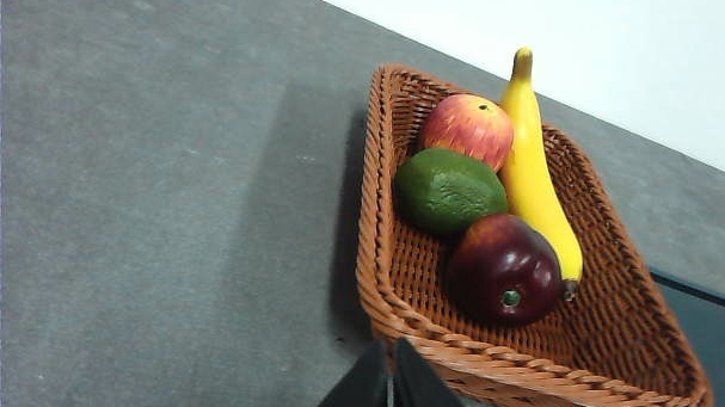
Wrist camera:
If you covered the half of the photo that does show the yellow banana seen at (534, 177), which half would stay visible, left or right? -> Left
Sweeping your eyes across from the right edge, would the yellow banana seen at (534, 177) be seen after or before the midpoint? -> Before
